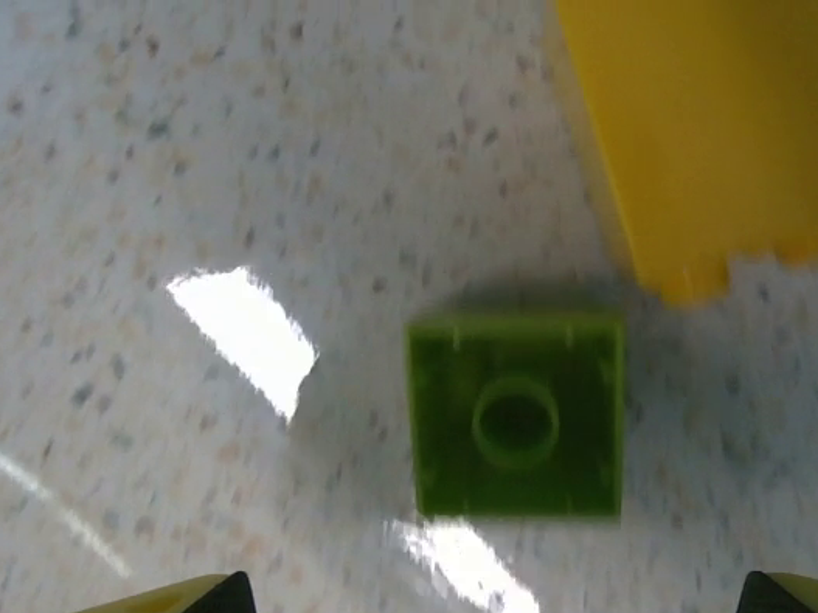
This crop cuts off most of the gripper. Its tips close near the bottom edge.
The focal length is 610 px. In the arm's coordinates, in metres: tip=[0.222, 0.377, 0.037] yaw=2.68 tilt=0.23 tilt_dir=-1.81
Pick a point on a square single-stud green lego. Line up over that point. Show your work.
Square single-stud green lego: at (516, 418)
Where the gripper would land: (501, 521)
Error right in the picture ≈ 0.003 m
Error up in the picture ≈ 0.027 m
Picture right, in the arm's axes = (cos(yaw), sin(yaw)) = (cos(2.68), sin(2.68)) = (-0.895, 0.445)
Picture up, in the arm's axes = (-sin(yaw), cos(yaw)) = (-0.445, -0.895)
Move = error right · picture right + error up · picture up = 0.003 · (-0.895, 0.445) + 0.027 · (-0.445, -0.895) = (-0.015, -0.023) m
New position = tip + move = (0.222, 0.377) + (-0.015, -0.023) = (0.207, 0.354) m
Length of the move = √((-0.015)² + (-0.023)²) = 0.027 m
Lined up already (within 0.02 m)? 0.027 ≥ 0.02, so no
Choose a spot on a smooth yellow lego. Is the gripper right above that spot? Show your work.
Smooth yellow lego: at (725, 140)
Where the gripper would land: (501, 521)
Error right in the picture ≈ 0.028 m
Error up in the picture ≈ 0.065 m
Picture right, in the arm's axes = (cos(yaw), sin(yaw)) = (cos(2.68), sin(2.68)) = (-0.895, 0.445)
Picture up, in the arm's axes = (-sin(yaw), cos(yaw)) = (-0.445, -0.895)
Move = error right · picture right + error up · picture up = 0.028 · (-0.895, 0.445) + 0.065 · (-0.445, -0.895) = (-0.054, -0.046) m
New position = tip + move = (0.222, 0.377) + (-0.054, -0.046) = (0.168, 0.331) m
Length of the move = √((-0.054)² + (-0.046)²) = 0.071 m
Lined up (within 0.02 m)? 0.071 ≥ 0.02, so no
